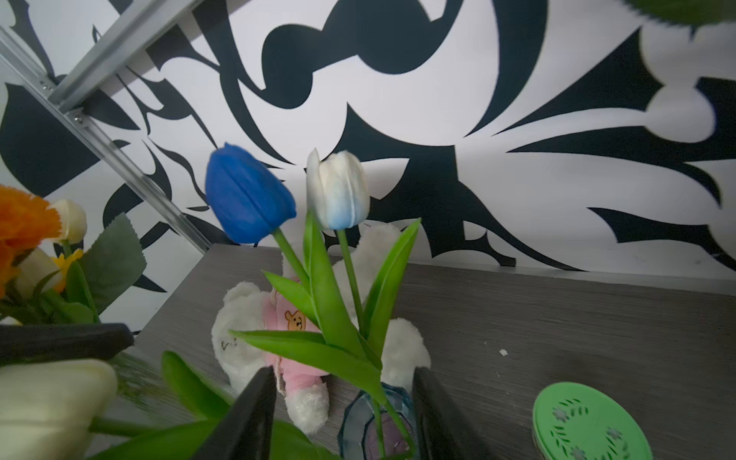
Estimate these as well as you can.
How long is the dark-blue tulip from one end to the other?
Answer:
approximately 1.6 inches
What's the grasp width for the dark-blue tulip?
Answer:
approximately 1.1 inches
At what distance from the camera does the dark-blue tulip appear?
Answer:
approximately 4.2 inches
